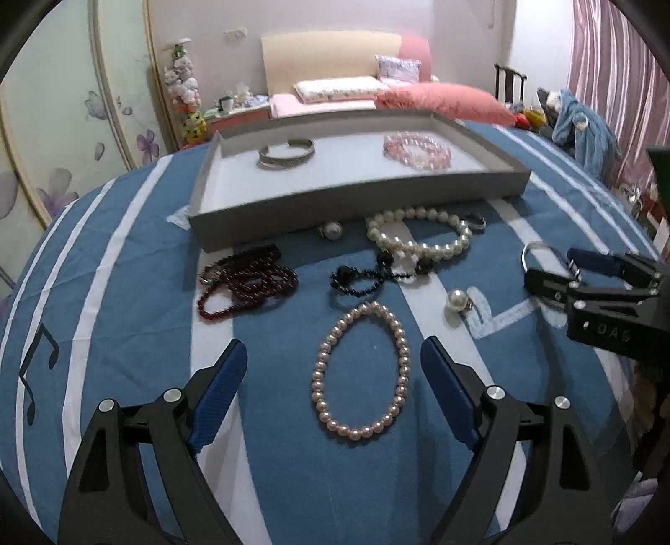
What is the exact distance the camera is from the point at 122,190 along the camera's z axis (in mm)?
276

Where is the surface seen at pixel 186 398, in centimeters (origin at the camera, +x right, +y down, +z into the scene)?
(-4.7, 4.0, 6.6)

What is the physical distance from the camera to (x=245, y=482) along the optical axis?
0.083 metres

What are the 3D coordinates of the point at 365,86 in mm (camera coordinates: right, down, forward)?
(225, -1323, 1489)

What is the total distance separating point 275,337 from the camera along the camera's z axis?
0.439ft

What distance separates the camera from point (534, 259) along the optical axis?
165 millimetres

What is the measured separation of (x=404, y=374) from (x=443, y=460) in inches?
1.94

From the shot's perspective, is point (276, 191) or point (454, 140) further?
point (454, 140)

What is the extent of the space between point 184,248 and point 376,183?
156mm

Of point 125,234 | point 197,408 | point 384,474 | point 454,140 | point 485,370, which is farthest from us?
point 454,140

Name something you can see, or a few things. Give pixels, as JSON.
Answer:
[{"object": "small pink pearl bracelet", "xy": [359, 370]}]

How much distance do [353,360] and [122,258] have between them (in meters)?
0.219

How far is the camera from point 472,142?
275mm

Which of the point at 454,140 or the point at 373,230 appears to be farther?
the point at 454,140

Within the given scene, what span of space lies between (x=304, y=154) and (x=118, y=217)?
0.785 ft

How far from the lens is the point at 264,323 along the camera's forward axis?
13.9 centimetres

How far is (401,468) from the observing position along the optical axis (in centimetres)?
8.8

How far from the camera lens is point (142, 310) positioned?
0.144 metres
